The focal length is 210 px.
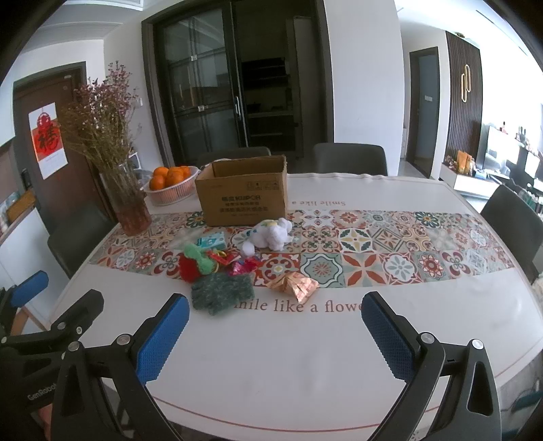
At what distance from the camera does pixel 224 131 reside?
5.440 ft

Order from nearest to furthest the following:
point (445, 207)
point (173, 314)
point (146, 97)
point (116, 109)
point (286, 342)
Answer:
point (173, 314) → point (286, 342) → point (116, 109) → point (445, 207) → point (146, 97)

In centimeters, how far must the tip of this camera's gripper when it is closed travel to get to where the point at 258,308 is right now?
26.5

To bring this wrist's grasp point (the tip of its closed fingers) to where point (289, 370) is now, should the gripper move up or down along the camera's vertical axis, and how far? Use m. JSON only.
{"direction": "down", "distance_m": 0.174}

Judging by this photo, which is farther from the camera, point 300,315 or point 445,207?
point 445,207

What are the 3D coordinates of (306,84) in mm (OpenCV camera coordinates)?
(273, -1260, 1434)

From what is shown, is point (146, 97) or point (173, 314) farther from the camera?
point (146, 97)

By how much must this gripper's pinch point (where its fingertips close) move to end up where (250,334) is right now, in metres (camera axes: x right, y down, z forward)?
(-0.042, 0.137, 0.198)

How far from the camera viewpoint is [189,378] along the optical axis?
261mm

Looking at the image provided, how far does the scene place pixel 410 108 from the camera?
8.618ft

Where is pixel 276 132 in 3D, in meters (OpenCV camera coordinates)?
(0.013, -0.961, 1.819)

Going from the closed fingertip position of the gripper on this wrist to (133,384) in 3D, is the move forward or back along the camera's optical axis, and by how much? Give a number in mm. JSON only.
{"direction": "back", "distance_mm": 86}

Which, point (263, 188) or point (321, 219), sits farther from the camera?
point (321, 219)

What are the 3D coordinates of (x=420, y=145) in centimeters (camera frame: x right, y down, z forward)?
(252.8, -152.3, 273.9)

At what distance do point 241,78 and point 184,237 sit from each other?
1.511 metres

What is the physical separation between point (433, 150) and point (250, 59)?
8.882 feet

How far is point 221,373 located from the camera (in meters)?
0.272

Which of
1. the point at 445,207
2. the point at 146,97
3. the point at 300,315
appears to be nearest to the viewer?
the point at 300,315

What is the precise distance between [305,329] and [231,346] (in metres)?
0.129

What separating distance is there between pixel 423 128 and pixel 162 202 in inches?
151.54

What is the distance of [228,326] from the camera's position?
0.342m

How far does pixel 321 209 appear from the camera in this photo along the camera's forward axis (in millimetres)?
622

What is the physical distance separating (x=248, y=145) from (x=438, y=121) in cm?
262.0

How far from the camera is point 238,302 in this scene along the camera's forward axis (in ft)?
1.198

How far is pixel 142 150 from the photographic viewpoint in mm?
1681

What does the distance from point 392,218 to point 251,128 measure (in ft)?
5.530

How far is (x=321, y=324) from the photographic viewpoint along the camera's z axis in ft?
1.091
